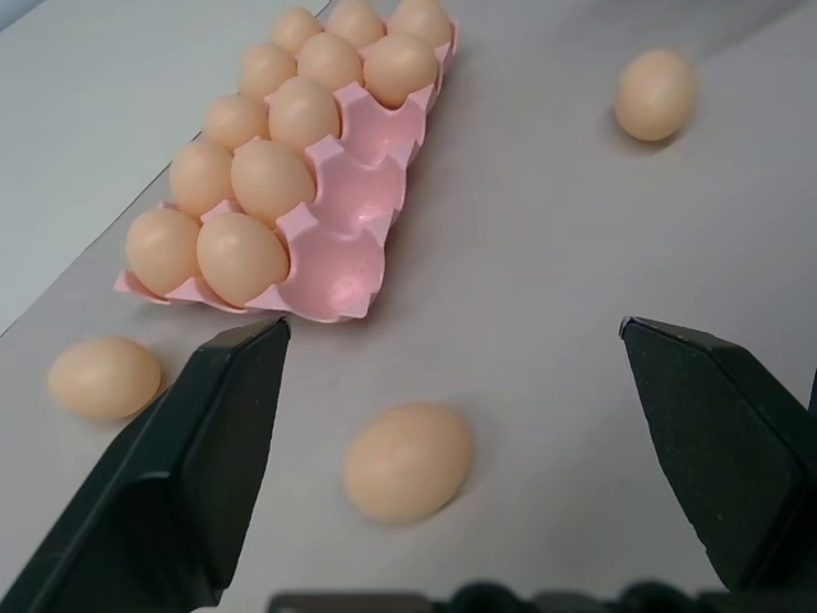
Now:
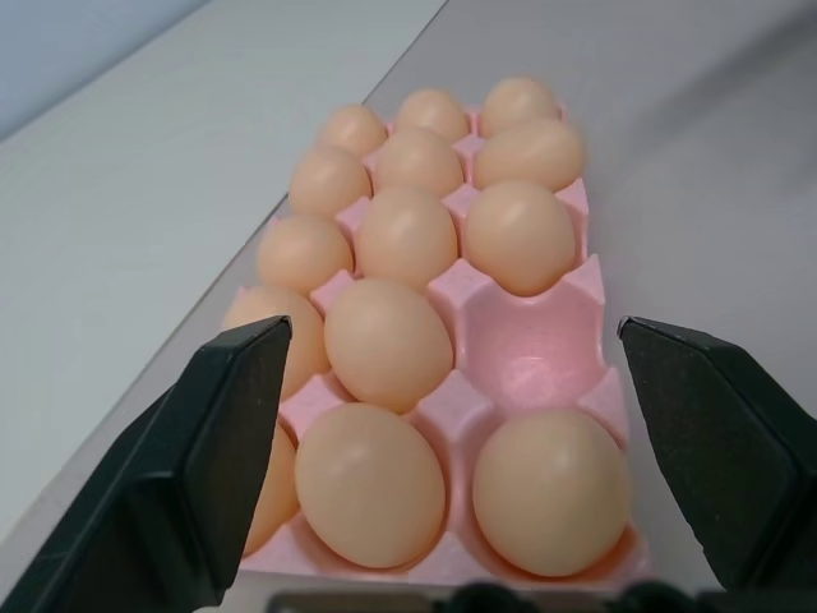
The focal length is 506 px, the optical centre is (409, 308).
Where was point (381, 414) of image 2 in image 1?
[250, 221]
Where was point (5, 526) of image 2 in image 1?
[46, 289]
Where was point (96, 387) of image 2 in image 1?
[103, 211]
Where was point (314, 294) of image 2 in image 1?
[236, 151]
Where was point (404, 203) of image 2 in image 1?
[300, 92]
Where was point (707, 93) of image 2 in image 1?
[596, 16]
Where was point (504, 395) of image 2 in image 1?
[341, 224]
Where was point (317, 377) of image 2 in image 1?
[225, 201]
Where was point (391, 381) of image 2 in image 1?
[264, 205]
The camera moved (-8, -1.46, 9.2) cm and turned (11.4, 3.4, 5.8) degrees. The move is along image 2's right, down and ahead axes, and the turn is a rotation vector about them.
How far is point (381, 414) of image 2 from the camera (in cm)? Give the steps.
Same point in image 1: (250, 221)
Lens distortion: small
Without the rotation = (250, 221) rotated by (-11.4, -3.4, -5.8) degrees = (215, 340)
Parallax in x = 215 - 381 = -166 px
Pixels from centre = 215 - 409 = -194 px
Depth = (focal length * move right - pixels from centre * move ahead) / parallax = (506 * (-8) - (-194) * 9.2) / (-166) = (-4048 - (-1784.8)) / (-166) = -2263.2 / (-166) = 13.6 cm
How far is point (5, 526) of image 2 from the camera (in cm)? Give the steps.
Same point in image 1: (46, 289)
Lens distortion: small
Without the rotation = (46, 289) rotated by (-11.4, -3.4, -5.8) degrees = (-4, 433)
Parallax in y = 433 - 526 = -93 px
Pixels from centre = 433 - 308 = 125 px
Depth = (focal length * move down - pixels from centre * move ahead) / parallax = (506 * (-1.46) - 125 * 9.2) / (-93) = (-738.76 - 1150) / (-93) = -1888.76 / (-93) = 20.3 cm
